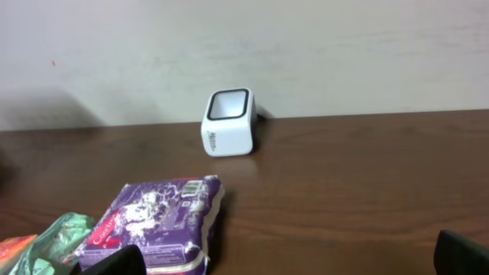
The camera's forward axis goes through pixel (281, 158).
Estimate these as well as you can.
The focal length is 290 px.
Express the teal packet's location in a fingertip-centered frame whose axes match the camera (x right, y down, z forward). Units: m. -> (-0.242, 0.077, 0.194)
Relative to the point where the closed fingertips meet, find the position of the purple pack along the camera axes x right, y down, z forward. Give the answer in m. -> (-0.128, 0.027, 0.204)
